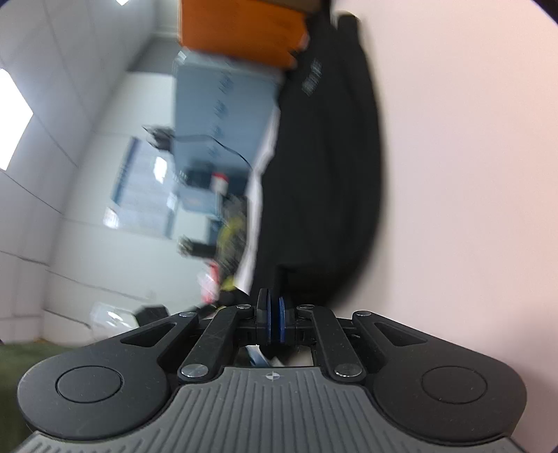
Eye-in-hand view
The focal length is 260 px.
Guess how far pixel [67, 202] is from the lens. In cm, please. 245.0 centimetres
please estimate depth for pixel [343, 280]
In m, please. 0.193 metres
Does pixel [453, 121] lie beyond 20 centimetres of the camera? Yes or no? no
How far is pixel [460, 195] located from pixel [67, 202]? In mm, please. 3477 millimetres
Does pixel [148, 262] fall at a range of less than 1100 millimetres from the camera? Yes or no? no
